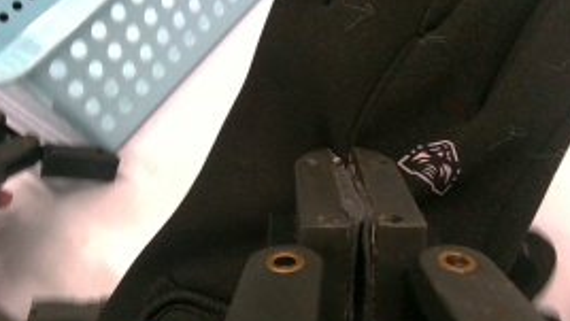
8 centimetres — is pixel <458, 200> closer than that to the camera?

no

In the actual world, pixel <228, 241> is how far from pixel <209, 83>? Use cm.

19.4 centimetres

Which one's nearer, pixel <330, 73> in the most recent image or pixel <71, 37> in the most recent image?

pixel <330, 73> in the most recent image

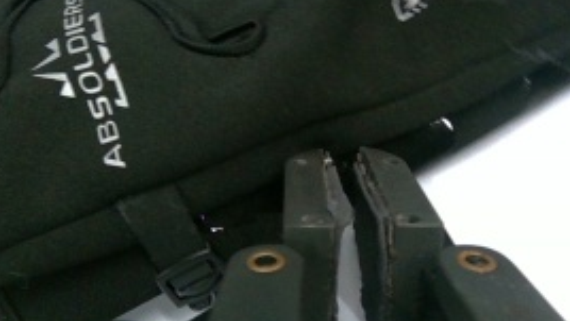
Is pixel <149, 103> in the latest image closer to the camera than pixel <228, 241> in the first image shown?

yes

